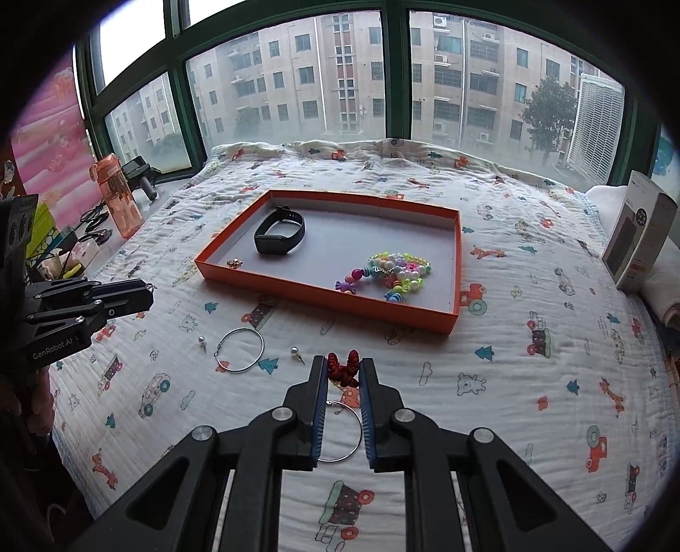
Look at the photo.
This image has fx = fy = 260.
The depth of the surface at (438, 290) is 26.2 centimeters.
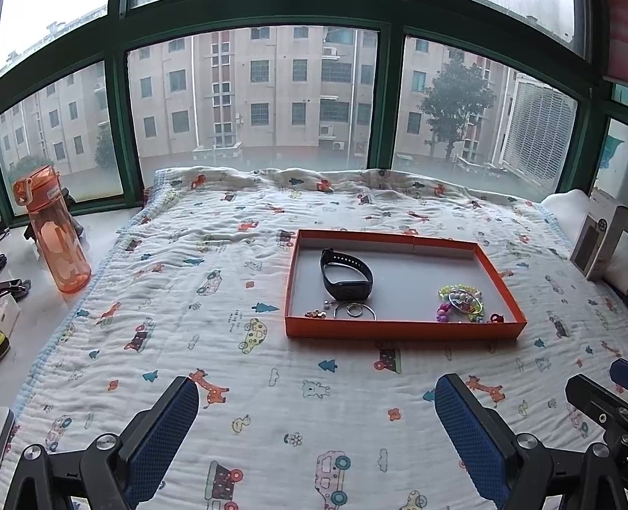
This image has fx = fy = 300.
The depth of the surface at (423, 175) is 70.5 centimeters.
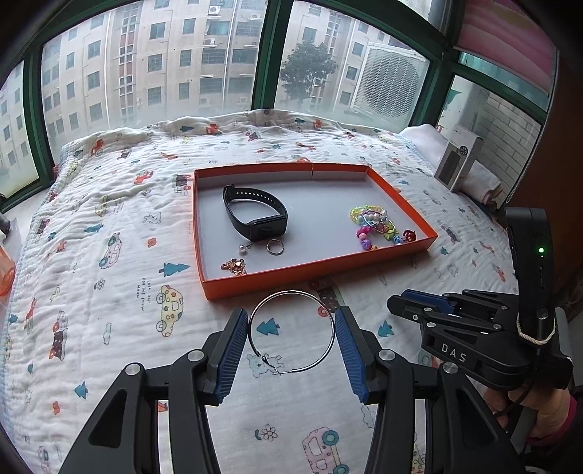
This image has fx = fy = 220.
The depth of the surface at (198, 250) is 19.3 centimeters.
